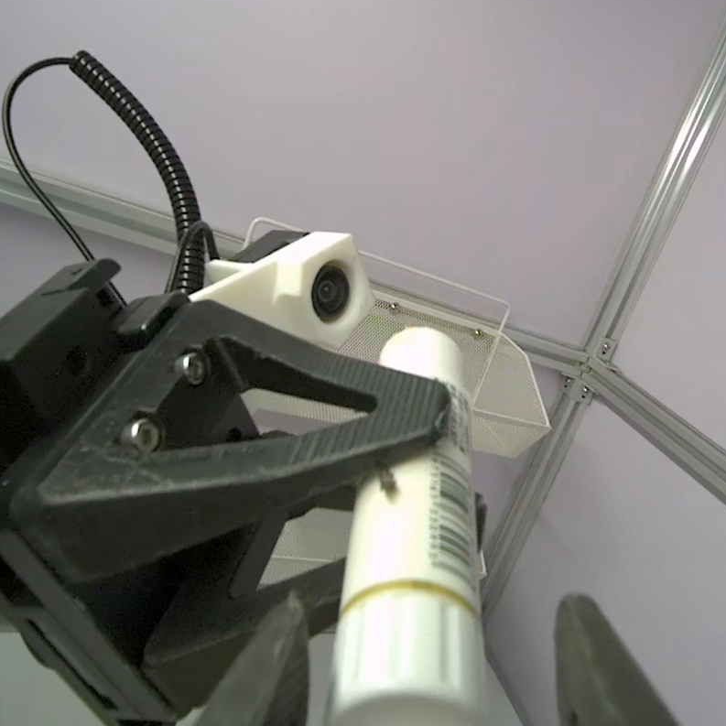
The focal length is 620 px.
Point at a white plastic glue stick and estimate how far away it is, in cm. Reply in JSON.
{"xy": [405, 692], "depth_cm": 8.9}
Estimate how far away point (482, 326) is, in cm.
75.3
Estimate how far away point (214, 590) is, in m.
0.147
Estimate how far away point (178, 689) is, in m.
0.140
